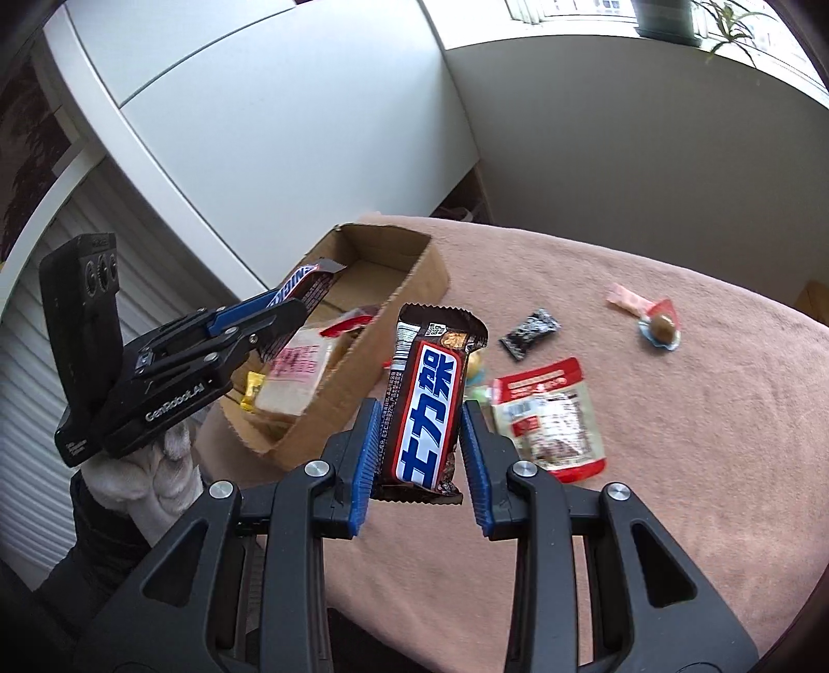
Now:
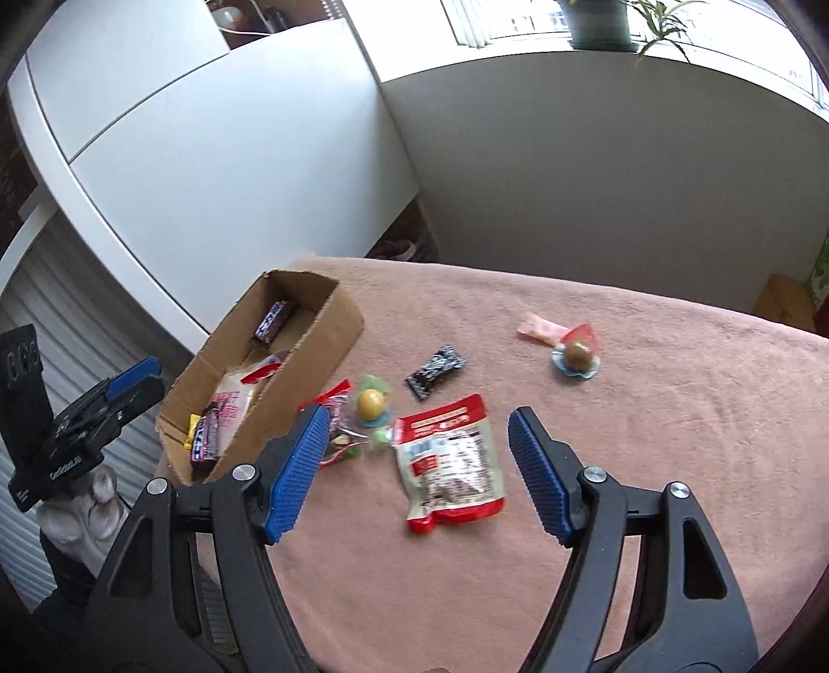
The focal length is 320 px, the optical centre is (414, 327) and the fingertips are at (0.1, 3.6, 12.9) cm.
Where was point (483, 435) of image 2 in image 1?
[580, 397]
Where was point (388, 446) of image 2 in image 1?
[487, 406]
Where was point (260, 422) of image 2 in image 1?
[346, 379]
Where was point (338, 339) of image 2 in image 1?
[427, 295]
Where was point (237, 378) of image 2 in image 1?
[313, 332]
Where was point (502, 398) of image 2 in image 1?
[595, 363]
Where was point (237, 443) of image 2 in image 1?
[318, 401]
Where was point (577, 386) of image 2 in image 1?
[661, 357]
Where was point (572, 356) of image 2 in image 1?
[658, 328]
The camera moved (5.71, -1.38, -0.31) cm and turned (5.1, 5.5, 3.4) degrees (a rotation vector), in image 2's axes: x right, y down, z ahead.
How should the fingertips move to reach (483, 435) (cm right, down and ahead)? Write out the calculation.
Same point in image 1: (580, 397)
Lens distortion: too large to triangulate
Estimated depth ~ 22.3 cm
Right of the camera ~ 5.1 cm
Down from the camera ~ 8.0 cm
Offset = (right, down, depth) - fingertips = (5.1, 8.0, 22.3) - (0.1, 3.6, 12.9) = (5.0, 4.4, 9.4) cm
Between the fingers? no
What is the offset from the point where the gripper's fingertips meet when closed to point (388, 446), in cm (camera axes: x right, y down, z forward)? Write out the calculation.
Same point in image 1: (487, 406)
Lens distortion: small
With the camera's turn undone = (487, 406) rotated by (-5.1, -5.5, -3.4) degrees = (462, 432)
Parallax in x = 462 - 388 = 74 px
Pixels from centre = 462 - 414 = 48 px
Depth = (focal length * move right - pixels from centre * move ahead) / parallax = (320 * 5.71 - 48 * (-0.31)) / 74 = (1827.2 - (-14.88)) / 74 = 1842.08 / 74 = 24.9 cm
Right of the camera ~ -2.1 cm
Down from the camera ~ 9.8 cm
Offset = (right, down, depth) - fingertips = (-2.1, 9.8, 24.9) - (0.1, 3.6, 12.9) = (-2.2, 6.2, 12.0) cm
Between the fingers? no
